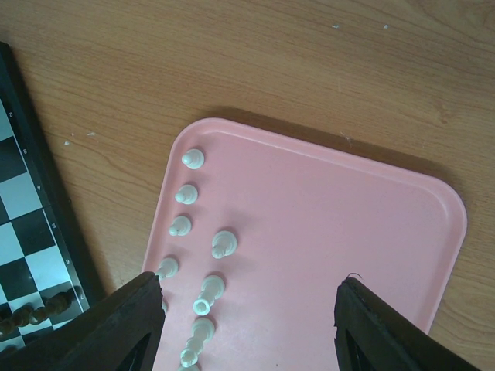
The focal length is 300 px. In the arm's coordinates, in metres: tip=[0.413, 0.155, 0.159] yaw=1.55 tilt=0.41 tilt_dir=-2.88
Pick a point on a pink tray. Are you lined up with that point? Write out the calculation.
Pink tray: at (317, 214)
Going straight down, the gripper lands at: (274, 217)
Offset right in the picture ≈ 0.032 m
Offset up in the picture ≈ 0.003 m
Picture right, in the arm's axes = (cos(yaw), sin(yaw)) = (cos(1.55), sin(1.55)) = (0.021, 1.000)
Picture up, in the arm's axes = (-sin(yaw), cos(yaw)) = (-1.000, 0.021)
Move = offset right × picture right + offset up × picture up = 0.032 × (0.021, 1.000) + 0.003 × (-1.000, 0.021) = (-0.002, 0.032) m
Goal = tip + move = (0.413, 0.155) + (-0.002, 0.032) = (0.411, 0.187) m
Distance to move = √((-0.002)² + 0.032²) = 0.032 m
Lined up (within 0.02 m)? 0.032 ≥ 0.02, so no
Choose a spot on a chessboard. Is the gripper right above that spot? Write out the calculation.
Chessboard: at (47, 267)
Going straight down, the gripper lands at: (274, 217)
Offset right in the picture ≈ -0.188 m
Offset up in the picture ≈ -0.045 m
Picture right, in the arm's axes = (cos(yaw), sin(yaw)) = (cos(1.55), sin(1.55)) = (0.021, 1.000)
Picture up, in the arm's axes = (-sin(yaw), cos(yaw)) = (-1.000, 0.021)
Move = offset right × picture right + offset up × picture up = -0.188 × (0.021, 1.000) + (-0.045) × (-1.000, 0.021) = (0.041, -0.189) m
Goal = tip + move = (0.413, 0.155) + (0.041, -0.189) = (0.454, -0.034) m
Distance to move = √(0.041² + (-0.189)²) = 0.193 m
Lined up (within 0.02 m)? 0.193 ≥ 0.02, so no
